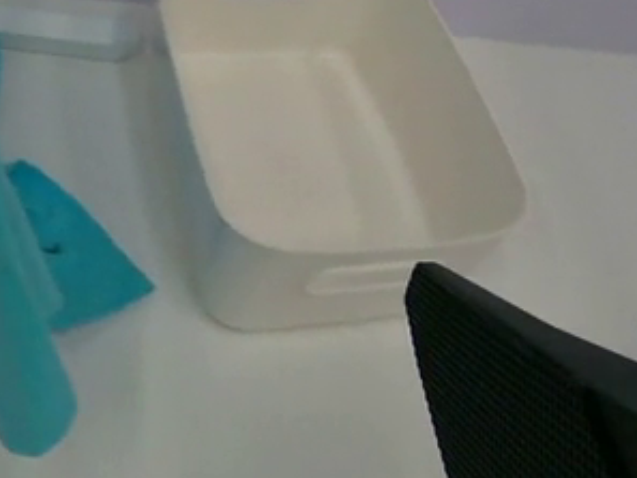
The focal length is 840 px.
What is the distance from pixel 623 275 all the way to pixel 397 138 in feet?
0.637

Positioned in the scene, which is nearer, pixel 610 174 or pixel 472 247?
pixel 472 247

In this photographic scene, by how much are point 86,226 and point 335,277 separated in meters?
0.186

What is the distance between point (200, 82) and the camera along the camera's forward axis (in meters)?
0.679

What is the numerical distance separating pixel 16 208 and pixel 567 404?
223 millimetres

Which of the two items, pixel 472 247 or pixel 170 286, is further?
pixel 170 286

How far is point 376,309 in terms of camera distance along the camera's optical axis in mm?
564

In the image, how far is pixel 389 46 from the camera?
0.680 meters

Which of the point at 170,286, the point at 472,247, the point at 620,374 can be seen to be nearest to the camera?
the point at 620,374

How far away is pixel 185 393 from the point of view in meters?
0.521

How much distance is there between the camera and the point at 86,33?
26.27 inches

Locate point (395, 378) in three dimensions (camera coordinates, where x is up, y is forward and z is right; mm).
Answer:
(-90, 566, 48)

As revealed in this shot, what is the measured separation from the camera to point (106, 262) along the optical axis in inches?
21.90

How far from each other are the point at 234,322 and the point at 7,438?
0.223 m

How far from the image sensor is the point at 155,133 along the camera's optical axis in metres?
0.638

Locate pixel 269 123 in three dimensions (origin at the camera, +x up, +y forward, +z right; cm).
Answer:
(9.3, 67.1, -4.0)

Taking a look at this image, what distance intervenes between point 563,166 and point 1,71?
0.467 m

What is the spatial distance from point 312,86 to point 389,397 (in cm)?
27.8

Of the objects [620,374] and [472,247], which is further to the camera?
[472,247]

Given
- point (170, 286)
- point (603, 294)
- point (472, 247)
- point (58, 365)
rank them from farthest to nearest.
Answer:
point (603, 294)
point (170, 286)
point (472, 247)
point (58, 365)

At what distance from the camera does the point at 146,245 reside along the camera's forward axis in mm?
578

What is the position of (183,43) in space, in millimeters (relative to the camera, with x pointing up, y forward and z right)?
(162, 677, -112)

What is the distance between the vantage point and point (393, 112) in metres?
0.681
